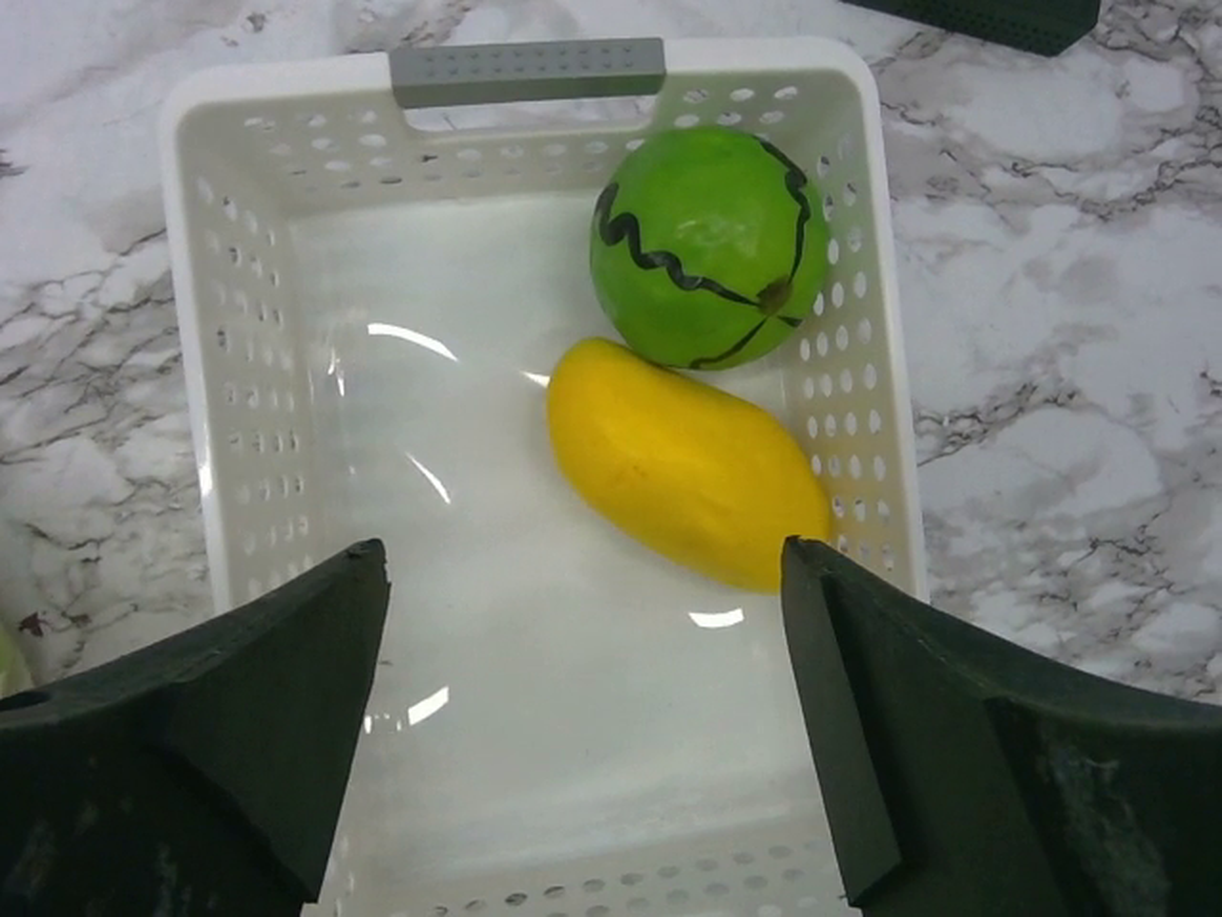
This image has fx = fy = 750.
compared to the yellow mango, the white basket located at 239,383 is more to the left in this shot.
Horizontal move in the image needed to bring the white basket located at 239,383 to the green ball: right.
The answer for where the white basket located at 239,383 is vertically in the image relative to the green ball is down.
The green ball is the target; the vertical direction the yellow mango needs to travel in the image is up.
